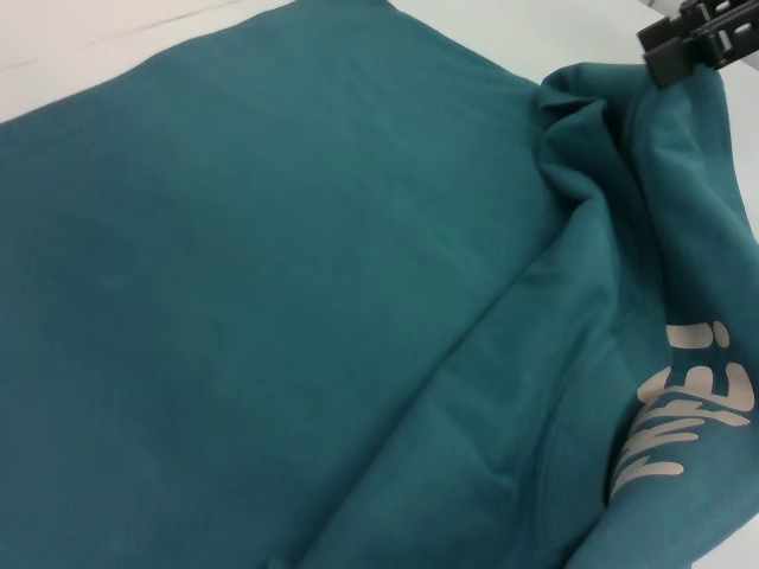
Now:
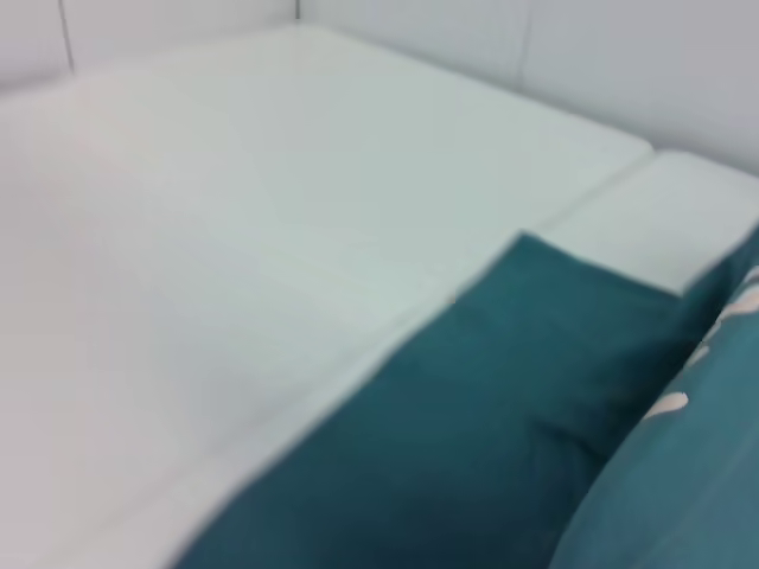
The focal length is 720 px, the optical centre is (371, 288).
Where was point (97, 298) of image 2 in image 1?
out of view
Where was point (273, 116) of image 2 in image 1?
out of view
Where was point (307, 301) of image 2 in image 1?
out of view
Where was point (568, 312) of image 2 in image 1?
[363, 48]
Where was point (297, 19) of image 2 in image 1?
out of view
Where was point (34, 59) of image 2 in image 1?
out of view
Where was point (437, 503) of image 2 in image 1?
[175, 196]
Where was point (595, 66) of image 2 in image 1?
out of view
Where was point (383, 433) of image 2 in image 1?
[126, 125]
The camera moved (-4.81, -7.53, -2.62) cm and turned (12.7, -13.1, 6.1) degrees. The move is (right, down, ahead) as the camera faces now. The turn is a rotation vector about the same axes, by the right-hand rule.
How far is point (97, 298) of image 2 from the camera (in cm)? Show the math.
Same point in image 1: out of view, so can't triangulate
Depth: about 53.1 cm
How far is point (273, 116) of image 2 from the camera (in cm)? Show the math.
Same point in image 1: out of view, so can't triangulate
Depth: about 82.6 cm
